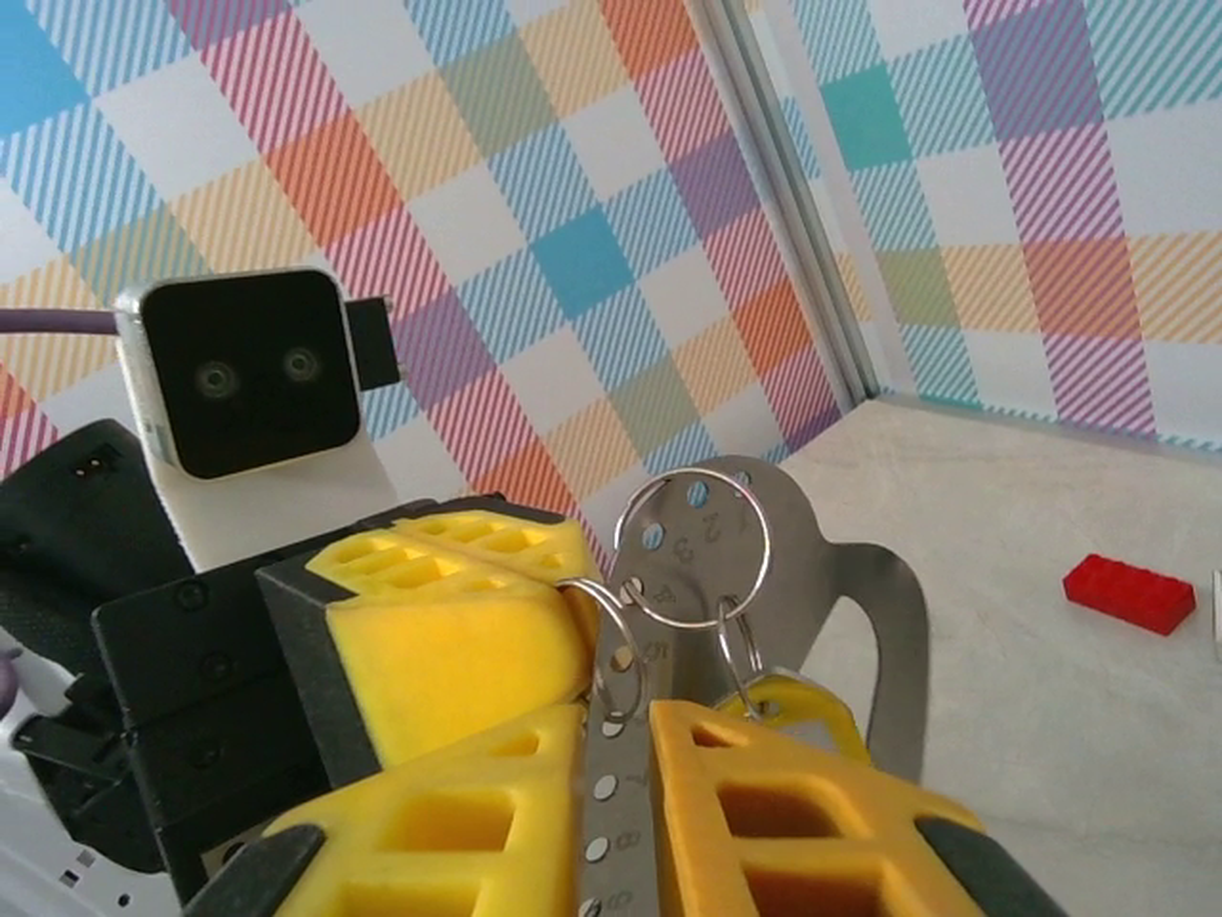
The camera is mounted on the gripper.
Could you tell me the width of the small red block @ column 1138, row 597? Close to 34 mm.
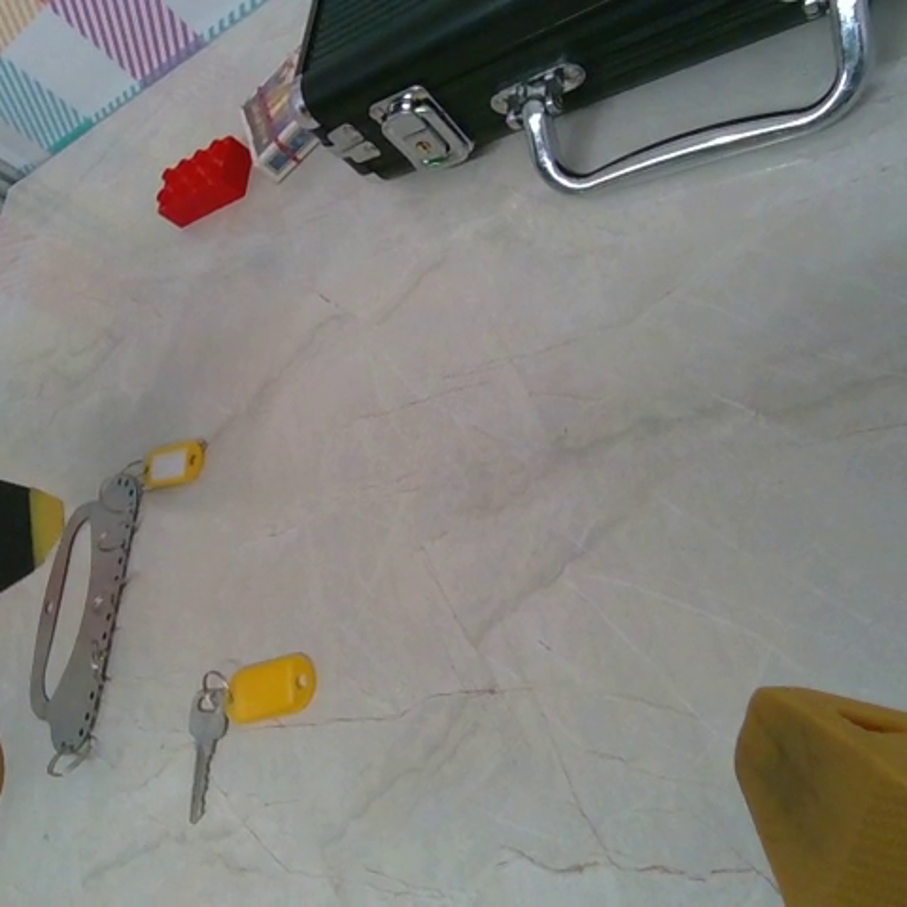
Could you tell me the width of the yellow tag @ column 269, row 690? Close to 23 mm.
